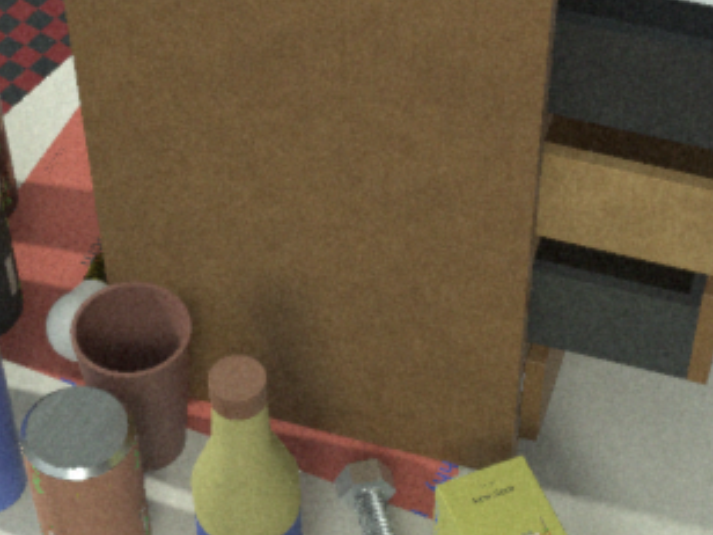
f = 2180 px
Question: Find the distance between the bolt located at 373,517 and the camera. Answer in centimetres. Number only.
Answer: 132

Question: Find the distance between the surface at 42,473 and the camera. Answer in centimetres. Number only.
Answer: 123

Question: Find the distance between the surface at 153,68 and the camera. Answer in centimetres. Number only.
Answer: 118

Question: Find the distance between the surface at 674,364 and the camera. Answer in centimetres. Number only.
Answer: 127

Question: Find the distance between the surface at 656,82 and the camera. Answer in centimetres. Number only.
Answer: 110

